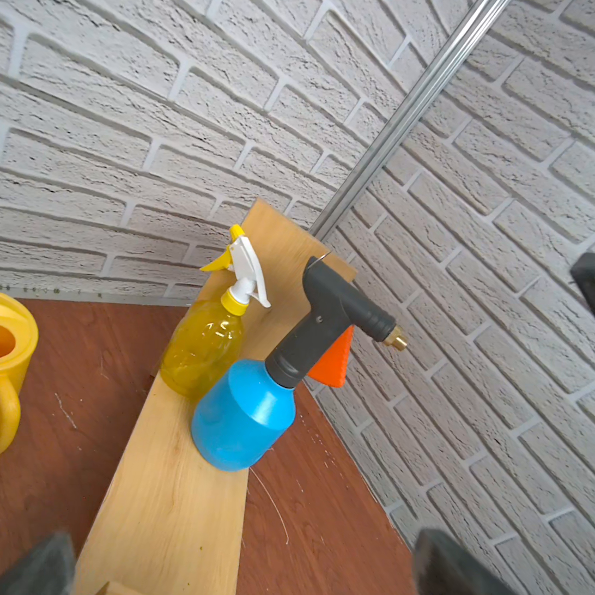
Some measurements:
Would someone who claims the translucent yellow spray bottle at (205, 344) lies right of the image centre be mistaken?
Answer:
yes
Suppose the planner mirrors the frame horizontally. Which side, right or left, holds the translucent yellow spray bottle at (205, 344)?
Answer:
right
